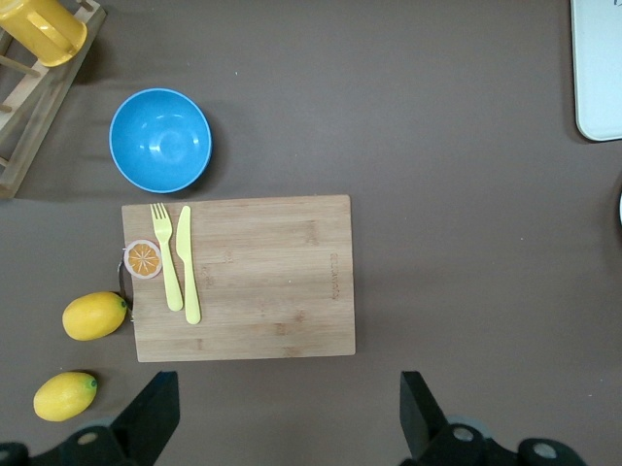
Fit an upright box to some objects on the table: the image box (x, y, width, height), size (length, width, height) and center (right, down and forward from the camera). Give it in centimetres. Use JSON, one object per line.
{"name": "yellow lemon", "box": [62, 291, 65, 50], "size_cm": [7.3, 6.2, 5.5], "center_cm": [-30.5, 11.5, 54.5]}
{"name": "blue bowl", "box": [109, 88, 103, 105], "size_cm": [13.2, 12.6, 4.9], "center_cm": [-20.2, -12.6, 52.3]}
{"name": "yellow lemon", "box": [33, 372, 64, 49], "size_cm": [7.7, 6.0, 5.4], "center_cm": [-35.6, 23.5, 55.8]}

